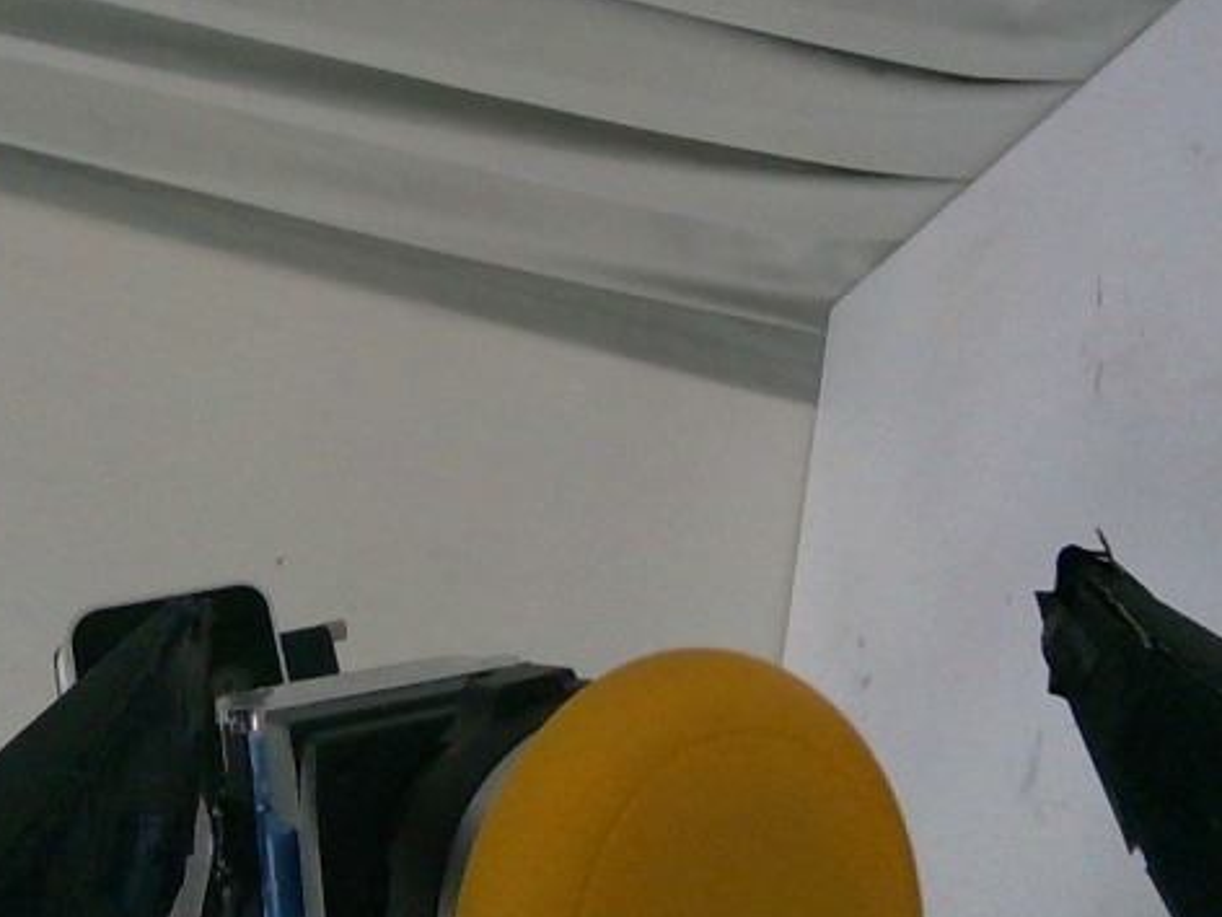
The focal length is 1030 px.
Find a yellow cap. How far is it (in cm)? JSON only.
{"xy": [695, 822], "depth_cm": 7.4}
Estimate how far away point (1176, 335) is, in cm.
46.4
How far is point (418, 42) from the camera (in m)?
0.610
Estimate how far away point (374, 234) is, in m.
0.892
